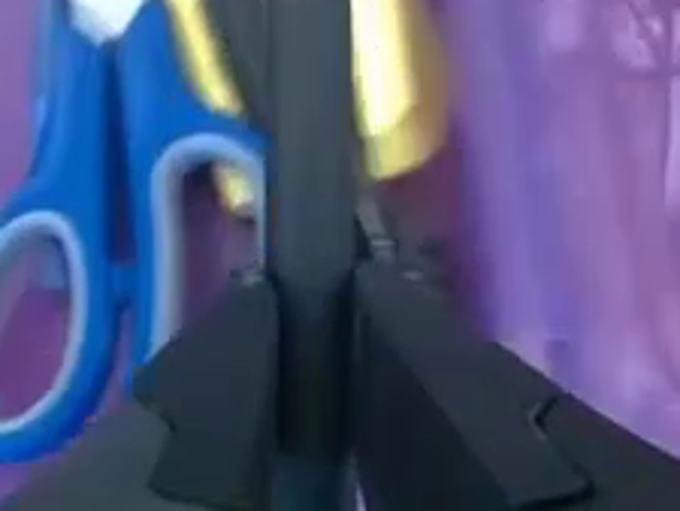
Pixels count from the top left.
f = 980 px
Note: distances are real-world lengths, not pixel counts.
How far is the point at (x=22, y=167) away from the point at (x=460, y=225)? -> About 0.092 m.
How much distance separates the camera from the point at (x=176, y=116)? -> About 0.179 m.
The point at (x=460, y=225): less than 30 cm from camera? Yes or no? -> Yes.
